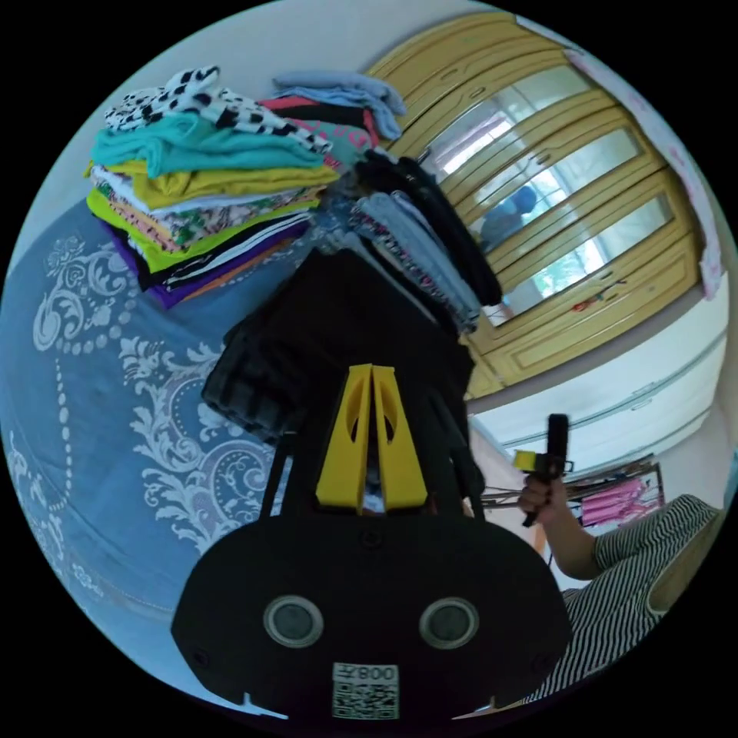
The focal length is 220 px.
Prompt: Quick one: the surface at (513, 300) or the surface at (488, 437), which is farther out from the camera?
Response: the surface at (488, 437)

Prompt: Quick one: the surface at (318, 238) or the surface at (390, 215), which is farther out from the camera?
Response: the surface at (318, 238)

Prompt: Quick one: the surface at (492, 454) or the surface at (241, 338), which is farther out from the camera?
Response: the surface at (492, 454)

Prompt: Please report the distance between the lens and the surface at (500, 440). (Unit: cm) No need to be exact. Write numbers in words.
Response: one hundred ninety-two centimetres

Prompt: What's the 3D distance the surface at (390, 215) to the surface at (492, 454) (cm)? No need to be exact. Write numbers in words.
Response: two hundred forty-two centimetres

Prompt: Please compute the straight-line distance between the surface at (488, 437) and the surface at (513, 300). (Unit: cm) No need to be exact. Write numbers in words.
Response: one hundred forty-two centimetres

